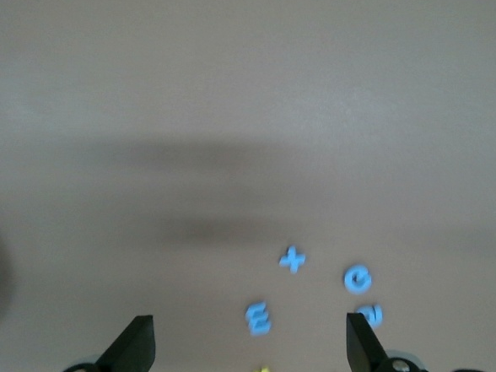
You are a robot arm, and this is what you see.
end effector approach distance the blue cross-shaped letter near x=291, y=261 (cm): 23.5
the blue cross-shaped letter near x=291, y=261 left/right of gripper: right
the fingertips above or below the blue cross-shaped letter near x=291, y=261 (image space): below
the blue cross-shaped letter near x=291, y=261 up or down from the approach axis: down
